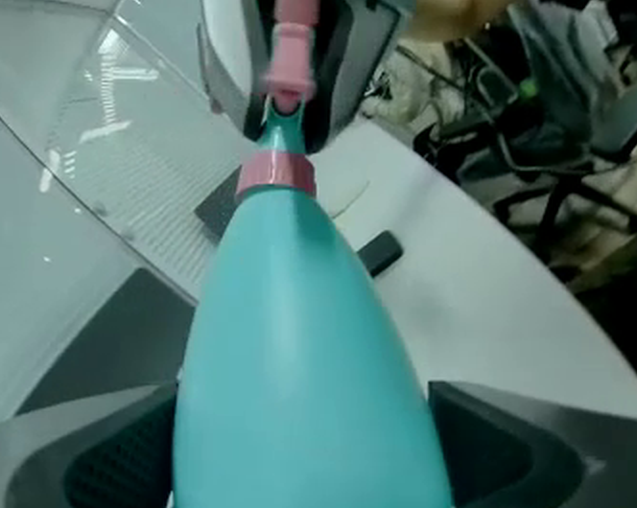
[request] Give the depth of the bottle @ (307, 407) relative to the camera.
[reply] 6.8 centimetres
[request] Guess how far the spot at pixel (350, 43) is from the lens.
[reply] 11.4 centimetres
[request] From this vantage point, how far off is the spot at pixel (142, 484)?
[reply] 6.6 centimetres
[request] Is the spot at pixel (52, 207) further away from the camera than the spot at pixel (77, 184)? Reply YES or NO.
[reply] NO
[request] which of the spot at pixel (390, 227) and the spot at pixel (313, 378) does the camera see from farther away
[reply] The spot at pixel (390, 227)
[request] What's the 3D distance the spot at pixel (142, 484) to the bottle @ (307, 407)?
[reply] 5.9 centimetres
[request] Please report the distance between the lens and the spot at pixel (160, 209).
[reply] 78.9 centimetres
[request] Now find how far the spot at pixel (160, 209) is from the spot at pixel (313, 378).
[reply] 87.4 centimetres
